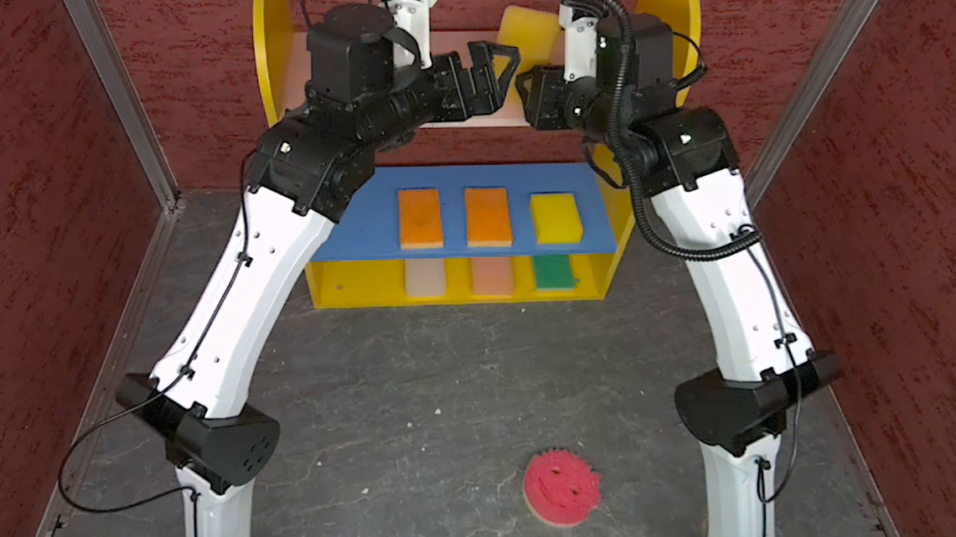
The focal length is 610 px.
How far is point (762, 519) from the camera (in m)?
0.614
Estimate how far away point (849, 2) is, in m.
0.941
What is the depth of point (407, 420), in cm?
92.9
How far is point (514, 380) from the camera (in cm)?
97.5
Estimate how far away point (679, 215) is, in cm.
53.6
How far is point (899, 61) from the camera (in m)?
0.890
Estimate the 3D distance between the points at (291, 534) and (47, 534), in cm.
35.2
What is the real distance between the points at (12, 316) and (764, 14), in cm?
120.4
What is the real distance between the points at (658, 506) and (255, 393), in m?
0.620
